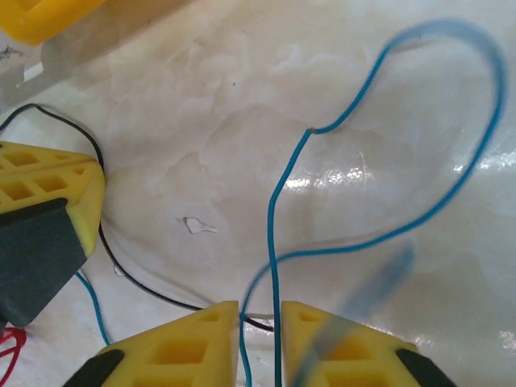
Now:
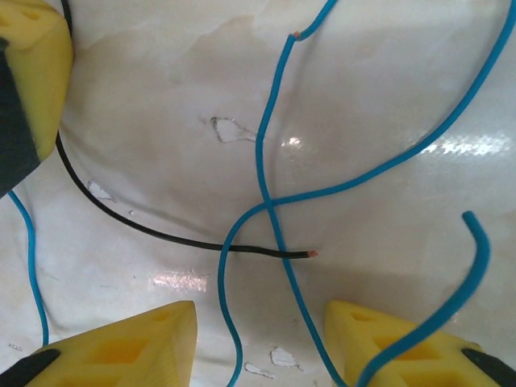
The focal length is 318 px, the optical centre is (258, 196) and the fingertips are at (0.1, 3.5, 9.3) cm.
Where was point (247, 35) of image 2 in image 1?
[197, 163]
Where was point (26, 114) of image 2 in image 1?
[77, 235]
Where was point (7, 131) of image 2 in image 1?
[67, 247]
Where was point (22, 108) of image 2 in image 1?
[75, 232]
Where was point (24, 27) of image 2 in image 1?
[75, 183]
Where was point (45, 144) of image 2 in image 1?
[89, 247]
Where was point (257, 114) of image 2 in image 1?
[210, 213]
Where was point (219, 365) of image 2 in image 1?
out of view
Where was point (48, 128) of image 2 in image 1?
[90, 237]
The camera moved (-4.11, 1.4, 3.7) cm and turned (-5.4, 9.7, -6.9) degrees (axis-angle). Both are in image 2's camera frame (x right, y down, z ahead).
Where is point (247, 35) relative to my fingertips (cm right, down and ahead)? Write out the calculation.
Same point in image 1: (197, 163)
Lens distortion: small
Without the rotation = (197, 163) rotated by (5.4, -9.7, 6.9) degrees = (144, 119)
Parallax in x = 144 - 247 = -103 px
Pixels from centre = 144 - 258 = -114 px
Depth = (focal length · move right - pixels from centre · move ahead) / parallax = (318 · (-4.11) - (-114) · 3.7) / (-103) = (-1306.98 - (-421.8)) / (-103) = -885.18 / (-103) = 8.6 cm
Right of the camera = (x - centre x) · depth / focal length = (247 - 258) · 8.6 / 318 = -0.3 cm
Down from the camera = (y - centre y) · depth / focal length = (35 - 196) · 8.6 / 318 = -4.4 cm
From the fingertips = (right, down, depth) - fingertips = (-0.3, -4.4, 8.6) - (0.1, 3.5, 9.3) = (-0.4, -7.9, -0.7) cm
Would closing now pinch that exact spot? no
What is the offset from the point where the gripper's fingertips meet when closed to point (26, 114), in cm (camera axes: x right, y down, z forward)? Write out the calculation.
Same point in image 1: (77, 235)
Lens distortion: small
Without the rotation = (77, 235) rotated by (5.4, -9.7, 6.9) degrees = (-4, 180)
Parallax in y = 180 - 114 = 66 px
Pixels from centre = 180 - 196 = -16 px
Depth = (focal length · move down - pixels from centre · move ahead) / parallax = (318 · 1.4 - (-16) · 3.7) / 66 = (445.2 - (-59.2)) / 66 = 504.4 / 66 = 7.6 cm
Right of the camera = (x - centre x) · depth / focal length = (26 - 258) · 7.6 / 318 = -5.5 cm
Down from the camera = (y - centre y) · depth / focal length = (114 - 196) · 7.6 / 318 = -2.0 cm
From the fingertips = (right, down, depth) - fingertips = (-5.5, -2.0, 7.6) - (0.1, 3.5, 9.3) = (-5.6, -5.5, -1.7) cm
Would closing now pinch that exact spot? no
